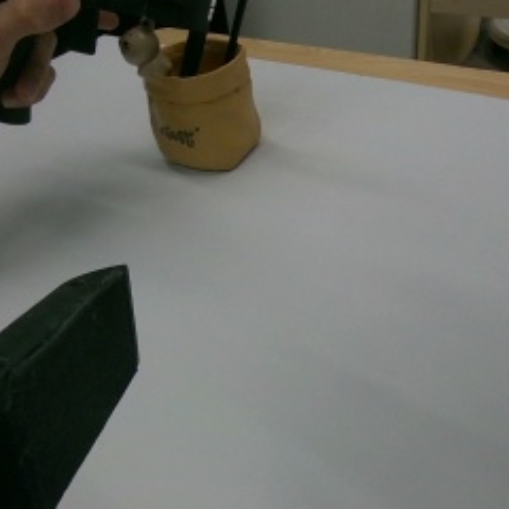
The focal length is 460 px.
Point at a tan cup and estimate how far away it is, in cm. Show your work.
Pixel: (206, 121)
Opposite edges: (152, 116), (252, 96)
Span in pixels = √((252 − 152)² + (116 − 96)²) = 102 px
Real span ≈ 7.5 cm
Distance = focal length × real span / span in pixels = 460 × 7.5 / 102 = 33.8 cm
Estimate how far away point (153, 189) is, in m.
0.349
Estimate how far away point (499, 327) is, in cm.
22.8
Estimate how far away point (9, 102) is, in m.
0.275
